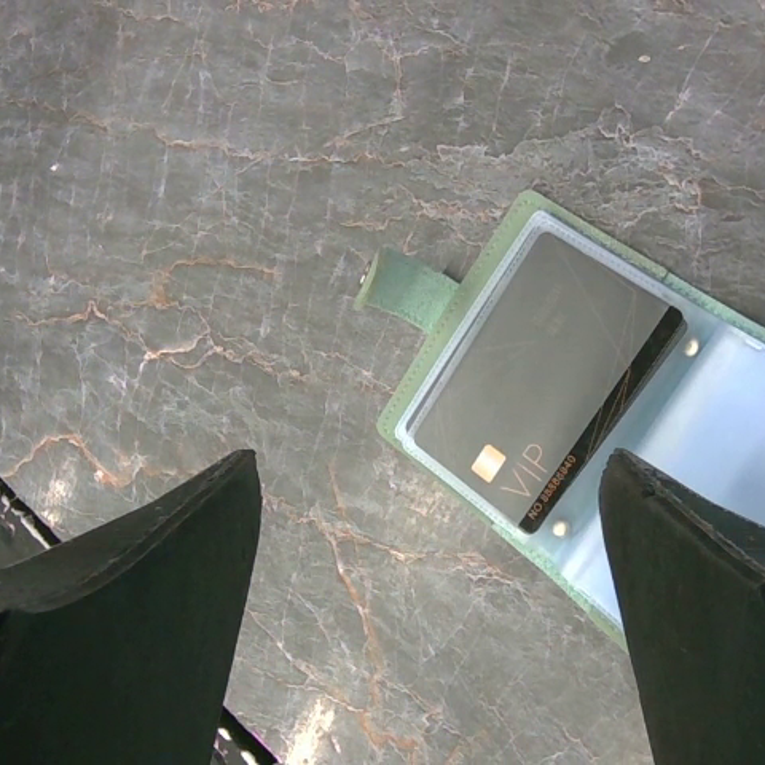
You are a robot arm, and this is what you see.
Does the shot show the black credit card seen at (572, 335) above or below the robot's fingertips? Above
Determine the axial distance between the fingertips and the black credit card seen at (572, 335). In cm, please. 7.0 cm
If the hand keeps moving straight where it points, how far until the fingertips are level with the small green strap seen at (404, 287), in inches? 3.9 in
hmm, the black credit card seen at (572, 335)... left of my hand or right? Right
